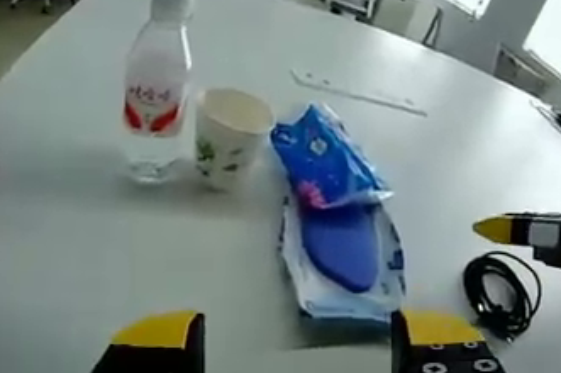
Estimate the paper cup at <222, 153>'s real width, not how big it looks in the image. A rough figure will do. 6 cm
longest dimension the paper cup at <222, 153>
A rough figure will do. 9 cm
